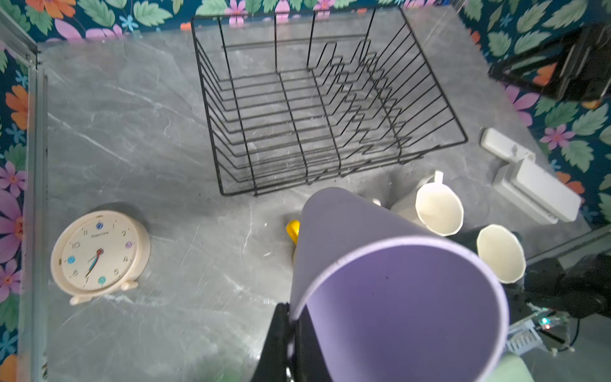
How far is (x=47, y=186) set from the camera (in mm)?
388

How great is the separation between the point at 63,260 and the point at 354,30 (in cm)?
78.0

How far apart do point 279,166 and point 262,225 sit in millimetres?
120

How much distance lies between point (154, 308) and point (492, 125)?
844 mm

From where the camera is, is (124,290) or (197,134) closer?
(124,290)

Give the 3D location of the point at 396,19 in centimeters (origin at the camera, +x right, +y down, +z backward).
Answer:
(30.2, -47.4, -61.9)

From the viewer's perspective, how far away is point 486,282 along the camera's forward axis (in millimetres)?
79

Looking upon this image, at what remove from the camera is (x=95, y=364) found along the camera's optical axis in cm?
32.5

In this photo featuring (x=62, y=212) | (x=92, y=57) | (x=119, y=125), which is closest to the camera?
(x=62, y=212)

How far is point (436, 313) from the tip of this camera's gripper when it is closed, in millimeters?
71

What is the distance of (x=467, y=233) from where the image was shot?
352 millimetres

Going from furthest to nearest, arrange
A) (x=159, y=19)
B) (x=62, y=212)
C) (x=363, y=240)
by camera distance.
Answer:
(x=159, y=19), (x=62, y=212), (x=363, y=240)

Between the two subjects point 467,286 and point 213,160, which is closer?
point 467,286

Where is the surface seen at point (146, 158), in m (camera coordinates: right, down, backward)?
(-0.290, -0.065, -0.422)

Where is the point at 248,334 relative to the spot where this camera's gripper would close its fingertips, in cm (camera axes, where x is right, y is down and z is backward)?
(-7.5, 17.2, -26.6)

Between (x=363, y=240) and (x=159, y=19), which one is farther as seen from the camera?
(x=159, y=19)

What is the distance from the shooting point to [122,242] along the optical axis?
348 mm

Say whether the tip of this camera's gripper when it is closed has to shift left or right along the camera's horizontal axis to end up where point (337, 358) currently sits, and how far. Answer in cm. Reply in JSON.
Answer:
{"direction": "right", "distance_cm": 2.4}

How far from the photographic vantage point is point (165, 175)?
1.367 ft

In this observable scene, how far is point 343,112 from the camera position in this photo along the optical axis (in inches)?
19.93

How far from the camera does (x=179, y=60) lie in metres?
0.493

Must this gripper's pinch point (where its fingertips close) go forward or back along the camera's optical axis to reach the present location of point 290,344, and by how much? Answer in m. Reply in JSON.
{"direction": "back", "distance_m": 0.025}

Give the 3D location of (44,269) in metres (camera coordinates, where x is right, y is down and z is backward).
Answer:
(-0.411, 0.117, -0.349)

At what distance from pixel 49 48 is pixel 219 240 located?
55.9 cm

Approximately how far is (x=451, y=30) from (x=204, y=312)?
0.937m

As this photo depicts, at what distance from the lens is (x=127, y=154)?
41.9 centimetres

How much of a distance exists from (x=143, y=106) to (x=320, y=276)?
53.8 centimetres
